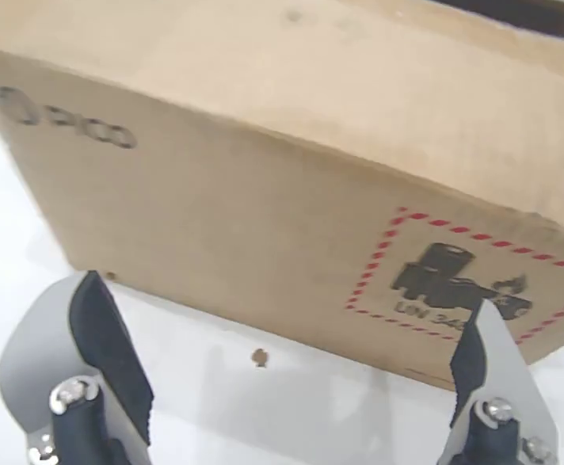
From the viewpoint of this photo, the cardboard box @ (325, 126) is 14.1 cm away.
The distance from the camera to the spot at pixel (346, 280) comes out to 18.9 cm.
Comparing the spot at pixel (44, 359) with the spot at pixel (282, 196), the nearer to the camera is the spot at pixel (44, 359).
